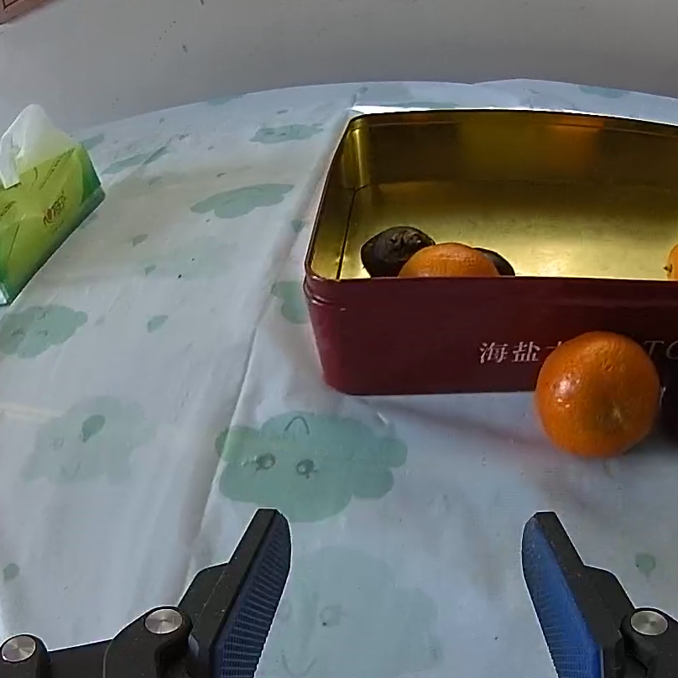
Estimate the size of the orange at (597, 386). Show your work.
True span: about 3.9 cm
Edge pixels: (589, 455), (605, 332)
Apparent span = sqrt((605 - 589)^2 + (455 - 332)^2) = 124 px
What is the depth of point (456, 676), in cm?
12.3
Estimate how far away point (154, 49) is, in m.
0.55
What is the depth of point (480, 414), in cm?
18.5
